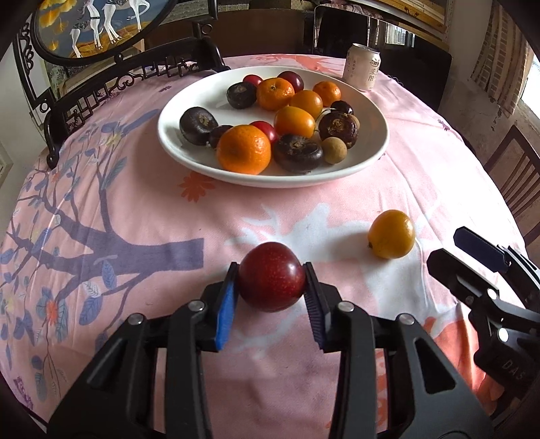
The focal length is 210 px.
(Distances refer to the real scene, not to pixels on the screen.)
[request] How far is it from the point at (416, 227) over to the point at (304, 105)? Roughly is fine. Write numbers in words.
[reply] seven inches
[request] Distance, the point at (332, 206) to the point at (271, 81)? Roughly is fine. Write numbers in words.
[reply] seven inches
[request] Need depth of the point at (341, 148) from the camera. Roughly is fine. Write numbers in words.
[reply] seven inches
[request] Give me the range from the camera to the point at (271, 81). Roughly is fine. Write numbers in words.
[reply] eight inches
[request] For my depth test, please say which of the point at (145, 264) and the point at (349, 302) is the farther object.
[reply] the point at (145, 264)
[request] Could you work out the distance between the point at (145, 264) and the point at (349, 302)? Roughly is fine. Write numbers in words.
[reply] five inches
[request] Tell me the distance between the camera and the point at (304, 105). Roughly is fine. Write numbers in words.
[reply] eight inches
